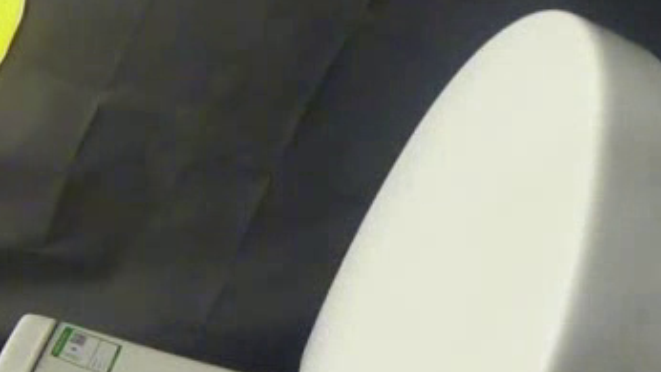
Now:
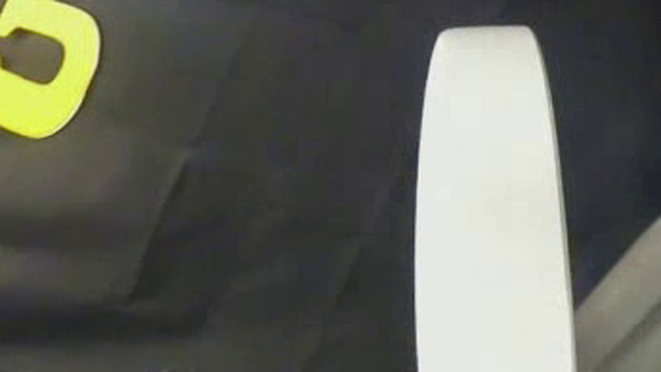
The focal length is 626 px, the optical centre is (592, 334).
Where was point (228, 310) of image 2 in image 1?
[138, 251]
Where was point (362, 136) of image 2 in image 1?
[267, 75]
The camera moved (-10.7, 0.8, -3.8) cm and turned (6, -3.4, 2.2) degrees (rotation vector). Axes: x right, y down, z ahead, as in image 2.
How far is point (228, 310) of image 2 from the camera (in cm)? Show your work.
Match in image 1: (138, 251)
Lens distortion: too large to triangulate
Estimated depth ≈ 101.4 cm
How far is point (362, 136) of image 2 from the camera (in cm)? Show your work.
Match in image 1: (267, 75)
Lens distortion: too large to triangulate
Estimated depth ≈ 96.0 cm
